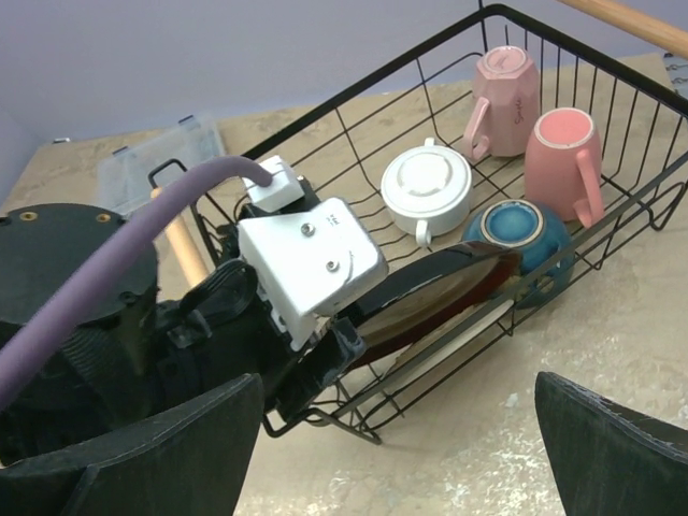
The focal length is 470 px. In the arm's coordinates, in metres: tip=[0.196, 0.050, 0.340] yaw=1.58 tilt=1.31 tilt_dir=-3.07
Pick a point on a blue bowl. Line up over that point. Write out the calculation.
Blue bowl: pixel (520, 230)
Spot straight below the gripper: (485, 495)
Offset right in the picture ≈ 0.066 m
Offset up in the picture ≈ 0.221 m
Picture right, in the arm's axes = (cos(yaw), sin(yaw)) = (cos(1.58), sin(1.58)) = (-0.009, 1.000)
Picture up, in the arm's axes = (-sin(yaw), cos(yaw)) = (-1.000, -0.009)
Move = offset right × picture right + offset up × picture up = 0.066 × (-0.009, 1.000) + 0.221 × (-1.000, -0.009) = (-0.222, 0.064) m
Target = tip + move = (0.196, 0.050) + (-0.222, 0.064) = (-0.026, 0.114) m
Length of the move = √((-0.222)² + 0.064²) = 0.231 m
Lined up to begin with (within 0.02 m)? 0.231 ≥ 0.02, so no
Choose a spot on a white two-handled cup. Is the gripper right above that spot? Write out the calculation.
White two-handled cup: pixel (426, 186)
Spot straight below the gripper: (485, 495)
Offset right in the picture ≈ -0.026 m
Offset up in the picture ≈ 0.309 m
Picture right, in the arm's axes = (cos(yaw), sin(yaw)) = (cos(1.58), sin(1.58)) = (-0.009, 1.000)
Picture up, in the arm's axes = (-sin(yaw), cos(yaw)) = (-1.000, -0.009)
Move = offset right × picture right + offset up × picture up = -0.026 × (-0.009, 1.000) + 0.309 × (-1.000, -0.009) = (-0.309, -0.029) m
Target = tip + move = (0.196, 0.050) + (-0.309, -0.029) = (-0.113, 0.021) m
Length of the move = √((-0.309)² + (-0.029)²) = 0.310 m
Lined up (within 0.02 m)? 0.310 ≥ 0.02, so no
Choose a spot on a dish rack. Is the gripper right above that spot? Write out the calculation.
Dish rack: pixel (648, 30)
Spot straight below the gripper: (485, 495)
Offset right in the picture ≈ 0.198 m
Offset up in the picture ≈ 0.340 m
Picture right, in the arm's axes = (cos(yaw), sin(yaw)) = (cos(1.58), sin(1.58)) = (-0.009, 1.000)
Picture up, in the arm's axes = (-sin(yaw), cos(yaw)) = (-1.000, -0.009)
Move = offset right × picture right + offset up × picture up = 0.198 × (-0.009, 1.000) + 0.340 × (-1.000, -0.009) = (-0.342, 0.195) m
Target = tip + move = (0.196, 0.050) + (-0.342, 0.195) = (-0.146, 0.245) m
Length of the move = √((-0.342)² + 0.195²) = 0.394 m
Lined up (within 0.02 m)? 0.394 ≥ 0.02, so no
